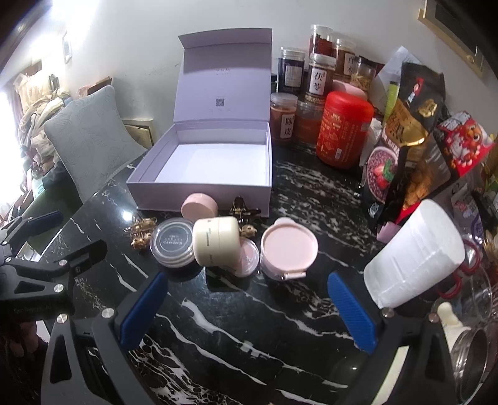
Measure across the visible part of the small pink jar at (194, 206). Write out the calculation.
True span ≈ 5.0 cm
Opposite edges: (180, 210), (216, 202)
Span in the image = √((216 − 180)² + (210 − 202)²) = 37 px
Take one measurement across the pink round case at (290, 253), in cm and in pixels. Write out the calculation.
True span ≈ 5.6 cm
Opposite edges: (261, 238), (311, 265)
Span in the image = √((311 − 261)² + (265 − 238)²) = 57 px
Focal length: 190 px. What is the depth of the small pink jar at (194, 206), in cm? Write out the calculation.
Distance from the camera = focal length × true span / span in the image = 190 × 5.0 / 37 = 25.7 cm
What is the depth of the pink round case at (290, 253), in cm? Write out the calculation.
Distance from the camera = focal length × true span / span in the image = 190 × 5.6 / 57 = 18.7 cm
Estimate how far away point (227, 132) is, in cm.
40.7
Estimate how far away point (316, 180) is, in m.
0.344
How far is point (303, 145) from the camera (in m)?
0.421
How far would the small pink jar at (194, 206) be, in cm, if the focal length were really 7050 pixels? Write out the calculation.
Distance from the camera = focal length × true span / span in the image = 7050 × 5.0 / 37 = 952.7 cm
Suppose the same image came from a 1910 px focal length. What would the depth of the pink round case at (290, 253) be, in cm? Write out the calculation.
Distance from the camera = focal length × true span / span in the image = 1910 × 5.6 / 57 = 187.6 cm
